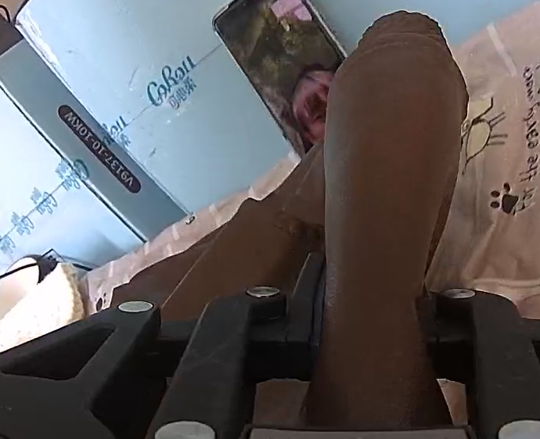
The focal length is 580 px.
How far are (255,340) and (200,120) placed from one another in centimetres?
40.3

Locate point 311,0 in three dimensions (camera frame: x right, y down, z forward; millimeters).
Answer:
(28, -157, 399)

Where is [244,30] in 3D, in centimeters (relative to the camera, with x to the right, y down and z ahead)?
(-2.0, -13.5, 40.9)

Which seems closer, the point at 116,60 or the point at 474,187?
the point at 474,187

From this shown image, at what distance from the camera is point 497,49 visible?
0.357 meters

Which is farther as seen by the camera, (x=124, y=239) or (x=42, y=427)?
(x=124, y=239)

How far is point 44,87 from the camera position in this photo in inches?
22.01

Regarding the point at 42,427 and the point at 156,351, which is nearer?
the point at 42,427

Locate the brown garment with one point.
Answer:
(383,170)

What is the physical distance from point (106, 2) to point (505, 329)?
43.4 cm

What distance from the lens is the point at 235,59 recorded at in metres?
0.422

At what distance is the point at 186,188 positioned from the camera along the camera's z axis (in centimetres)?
52.0

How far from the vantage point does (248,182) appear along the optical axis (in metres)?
0.501

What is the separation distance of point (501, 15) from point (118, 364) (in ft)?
1.266

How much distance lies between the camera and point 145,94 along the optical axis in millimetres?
473

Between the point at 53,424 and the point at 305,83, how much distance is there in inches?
14.53

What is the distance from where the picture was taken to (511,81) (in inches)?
11.94

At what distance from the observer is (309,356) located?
0.300 ft
